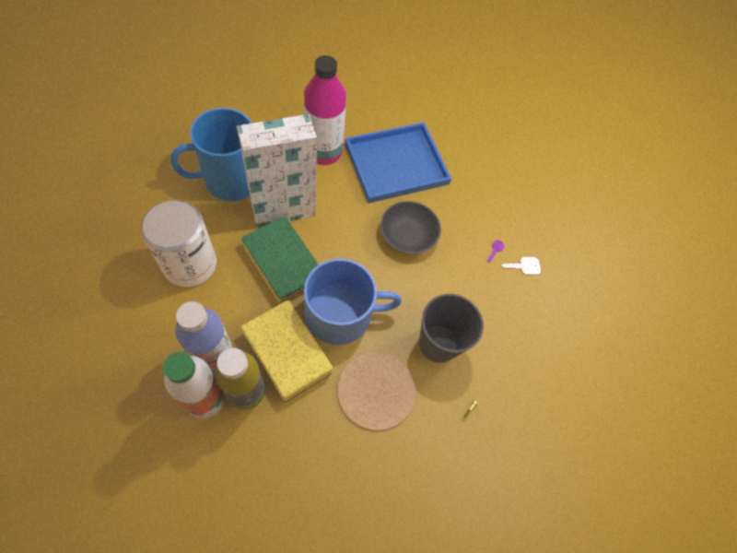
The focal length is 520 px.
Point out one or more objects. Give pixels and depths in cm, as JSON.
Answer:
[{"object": "can", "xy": [179, 242], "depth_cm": 62.8}, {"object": "bottle", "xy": [326, 110], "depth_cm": 72.6}, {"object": "bowl", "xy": [410, 227], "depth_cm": 79.5}, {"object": "tray", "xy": [397, 162], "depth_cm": 84.8}]

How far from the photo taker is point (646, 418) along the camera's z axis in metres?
0.701

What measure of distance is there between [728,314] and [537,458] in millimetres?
388

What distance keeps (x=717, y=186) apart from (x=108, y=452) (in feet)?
3.330

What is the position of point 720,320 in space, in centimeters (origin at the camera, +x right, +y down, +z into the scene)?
(52.6, 6.5, 77.9)

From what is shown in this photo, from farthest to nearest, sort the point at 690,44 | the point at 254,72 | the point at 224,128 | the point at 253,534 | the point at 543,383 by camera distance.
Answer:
the point at 690,44
the point at 254,72
the point at 224,128
the point at 543,383
the point at 253,534

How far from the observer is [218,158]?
69.8 centimetres

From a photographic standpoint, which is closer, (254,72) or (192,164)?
(192,164)

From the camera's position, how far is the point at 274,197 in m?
0.718

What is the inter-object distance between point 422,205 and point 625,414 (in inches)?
15.90

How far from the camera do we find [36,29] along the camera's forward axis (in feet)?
2.972

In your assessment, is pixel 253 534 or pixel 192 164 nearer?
pixel 253 534

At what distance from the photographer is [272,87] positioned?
898 mm

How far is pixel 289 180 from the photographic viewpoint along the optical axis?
693 mm

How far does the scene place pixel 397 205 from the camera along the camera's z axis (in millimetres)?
786

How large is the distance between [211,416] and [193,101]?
522 mm

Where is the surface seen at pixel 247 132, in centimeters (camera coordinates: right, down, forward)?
(-14.5, -17.3, 62.6)

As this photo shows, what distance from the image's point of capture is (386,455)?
0.649 m
